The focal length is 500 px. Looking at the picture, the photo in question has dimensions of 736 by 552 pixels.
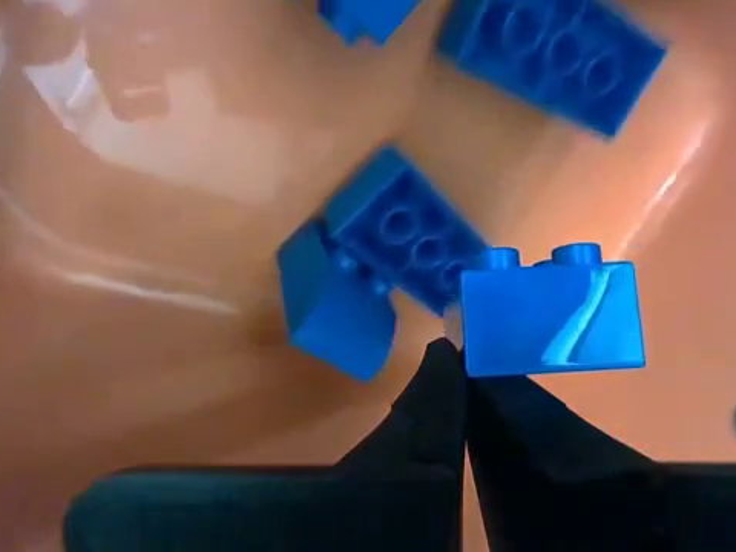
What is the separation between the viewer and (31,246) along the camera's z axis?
0.479 feet

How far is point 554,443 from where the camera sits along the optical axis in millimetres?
61

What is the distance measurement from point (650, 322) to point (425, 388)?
0.16 m

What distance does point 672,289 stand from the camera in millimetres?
192

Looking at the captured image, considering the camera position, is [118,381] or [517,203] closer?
[118,381]

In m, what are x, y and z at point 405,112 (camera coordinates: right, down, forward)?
(0.012, -0.052, 0.158)

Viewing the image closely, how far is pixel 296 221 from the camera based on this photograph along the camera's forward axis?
0.556ft

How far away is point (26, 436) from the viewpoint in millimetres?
117

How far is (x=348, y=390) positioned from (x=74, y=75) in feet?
0.41

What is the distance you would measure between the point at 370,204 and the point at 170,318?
0.238 feet

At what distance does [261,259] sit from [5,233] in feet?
0.23

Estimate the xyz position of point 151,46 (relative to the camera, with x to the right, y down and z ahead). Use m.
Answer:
(-0.057, -0.061, 0.136)

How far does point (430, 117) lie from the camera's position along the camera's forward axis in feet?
0.53

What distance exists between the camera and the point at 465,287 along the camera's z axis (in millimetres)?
90

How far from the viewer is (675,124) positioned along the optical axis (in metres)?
0.18

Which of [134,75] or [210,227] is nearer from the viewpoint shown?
[134,75]

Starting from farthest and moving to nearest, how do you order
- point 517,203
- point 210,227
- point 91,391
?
point 517,203, point 210,227, point 91,391
